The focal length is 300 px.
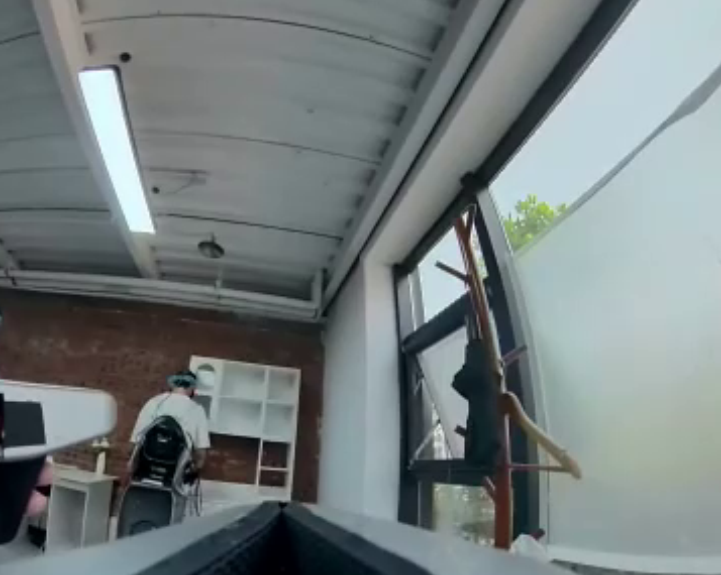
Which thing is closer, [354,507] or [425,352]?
[354,507]

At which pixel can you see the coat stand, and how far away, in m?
[503, 485], 0.497 m

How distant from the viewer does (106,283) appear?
214.6 cm

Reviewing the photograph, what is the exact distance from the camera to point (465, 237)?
806 mm

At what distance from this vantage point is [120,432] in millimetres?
1892

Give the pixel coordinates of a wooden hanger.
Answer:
[546,446]

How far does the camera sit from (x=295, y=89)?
5.059ft

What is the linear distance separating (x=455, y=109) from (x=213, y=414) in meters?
2.567

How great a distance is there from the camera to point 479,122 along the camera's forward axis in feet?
4.780

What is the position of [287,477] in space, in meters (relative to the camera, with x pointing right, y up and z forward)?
(-0.547, -1.560, 2.146)

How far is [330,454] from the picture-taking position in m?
2.228

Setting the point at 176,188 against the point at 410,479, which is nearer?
the point at 410,479

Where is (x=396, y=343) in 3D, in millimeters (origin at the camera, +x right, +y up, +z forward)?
(257, -382, 2117)

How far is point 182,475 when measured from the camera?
50.25 inches

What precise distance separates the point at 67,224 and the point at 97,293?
2.413 ft

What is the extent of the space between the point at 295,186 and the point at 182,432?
1.770m

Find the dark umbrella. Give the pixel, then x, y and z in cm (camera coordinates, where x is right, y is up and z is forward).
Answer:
[471,382], at (22.2, -17.6, 58.3)

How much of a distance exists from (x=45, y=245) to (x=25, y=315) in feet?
2.645

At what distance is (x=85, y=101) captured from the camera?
3.228ft

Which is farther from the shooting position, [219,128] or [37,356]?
[37,356]
